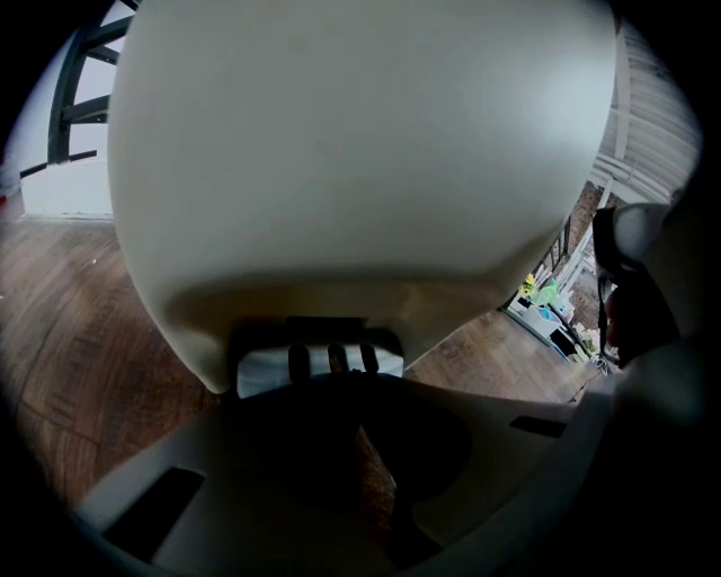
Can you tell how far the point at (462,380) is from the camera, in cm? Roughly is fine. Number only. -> 18
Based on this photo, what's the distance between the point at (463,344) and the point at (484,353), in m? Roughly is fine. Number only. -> 0.05
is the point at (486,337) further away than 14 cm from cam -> yes
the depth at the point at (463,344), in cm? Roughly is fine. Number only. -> 25
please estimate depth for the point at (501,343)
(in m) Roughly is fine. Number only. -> 0.31
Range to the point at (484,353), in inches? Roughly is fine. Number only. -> 10
